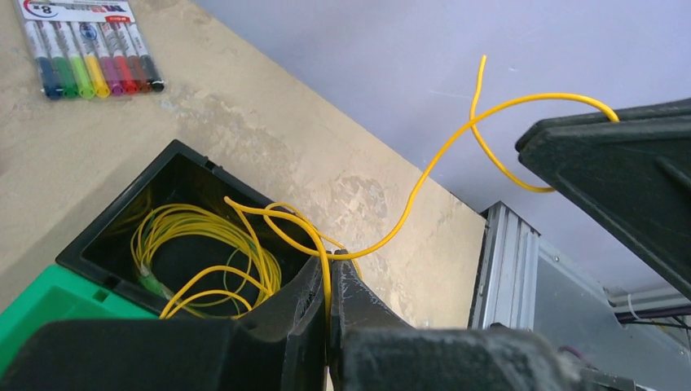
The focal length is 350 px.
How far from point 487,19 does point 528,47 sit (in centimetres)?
5.9

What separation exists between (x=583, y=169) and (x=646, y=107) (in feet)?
0.085

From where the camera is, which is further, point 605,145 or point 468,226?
point 468,226

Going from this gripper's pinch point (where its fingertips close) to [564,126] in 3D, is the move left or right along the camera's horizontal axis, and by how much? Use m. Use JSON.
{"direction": "right", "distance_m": 0.074}

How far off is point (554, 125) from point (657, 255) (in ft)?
0.171

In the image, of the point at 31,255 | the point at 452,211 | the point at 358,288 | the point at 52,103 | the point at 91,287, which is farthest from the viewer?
the point at 452,211

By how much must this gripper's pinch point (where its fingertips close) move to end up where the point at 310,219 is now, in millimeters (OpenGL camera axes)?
(-39, 1, -258)

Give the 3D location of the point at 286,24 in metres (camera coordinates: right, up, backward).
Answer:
(-0.086, 0.233, -0.465)

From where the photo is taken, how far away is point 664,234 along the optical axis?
10.8 centimetres

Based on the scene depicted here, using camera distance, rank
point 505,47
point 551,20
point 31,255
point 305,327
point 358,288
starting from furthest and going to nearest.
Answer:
point 505,47 → point 551,20 → point 31,255 → point 358,288 → point 305,327

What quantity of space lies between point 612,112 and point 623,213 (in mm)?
32

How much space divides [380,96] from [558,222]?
357mm

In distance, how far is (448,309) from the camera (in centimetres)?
45.1

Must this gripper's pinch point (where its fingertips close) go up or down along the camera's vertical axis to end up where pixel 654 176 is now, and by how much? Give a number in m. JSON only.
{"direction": "up", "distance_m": 0.032}

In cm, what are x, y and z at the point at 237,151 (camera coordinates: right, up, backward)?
(-12.8, 5.3, -39.7)

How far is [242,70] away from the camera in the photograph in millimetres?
445

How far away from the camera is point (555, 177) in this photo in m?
0.111

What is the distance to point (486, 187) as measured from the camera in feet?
1.871

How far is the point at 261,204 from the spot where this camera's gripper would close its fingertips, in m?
0.169

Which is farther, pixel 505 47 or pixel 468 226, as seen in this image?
pixel 468 226

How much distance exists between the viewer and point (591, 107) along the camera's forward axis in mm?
417

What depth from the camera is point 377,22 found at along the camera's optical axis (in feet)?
1.400

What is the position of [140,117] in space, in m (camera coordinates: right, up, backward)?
(-0.217, 0.084, -0.358)

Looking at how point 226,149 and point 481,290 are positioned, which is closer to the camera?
point 226,149

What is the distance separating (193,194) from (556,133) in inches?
12.34

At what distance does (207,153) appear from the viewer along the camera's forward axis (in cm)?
37.8

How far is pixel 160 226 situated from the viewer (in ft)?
1.021
